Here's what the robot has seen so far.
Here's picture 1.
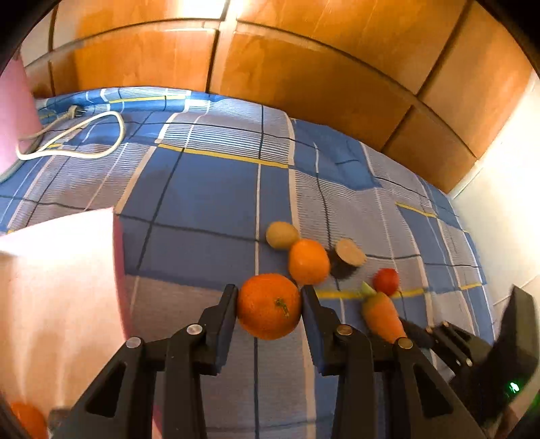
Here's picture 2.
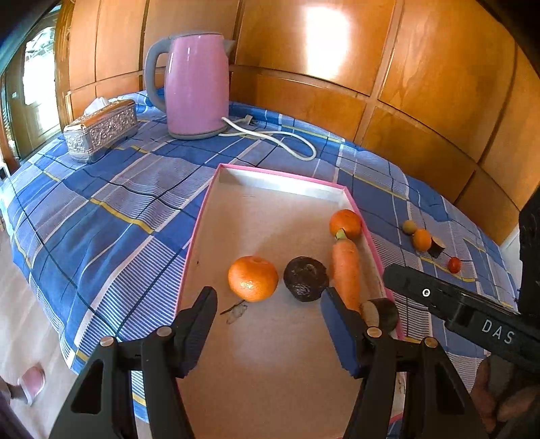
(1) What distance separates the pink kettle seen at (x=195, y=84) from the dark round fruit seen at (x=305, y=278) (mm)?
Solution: approx. 393 millimeters
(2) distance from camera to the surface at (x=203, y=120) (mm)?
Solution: approx. 363 millimeters
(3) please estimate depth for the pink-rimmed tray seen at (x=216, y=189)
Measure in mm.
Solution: approx. 253 millimeters
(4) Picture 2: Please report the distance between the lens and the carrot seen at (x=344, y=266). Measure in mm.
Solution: approx. 189 millimeters
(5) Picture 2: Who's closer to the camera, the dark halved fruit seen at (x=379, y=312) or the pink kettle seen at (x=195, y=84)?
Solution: the dark halved fruit
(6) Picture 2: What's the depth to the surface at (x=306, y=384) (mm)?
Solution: approx. 131 millimeters
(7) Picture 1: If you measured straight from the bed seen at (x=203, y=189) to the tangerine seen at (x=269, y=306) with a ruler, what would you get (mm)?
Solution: approx. 143 millimeters
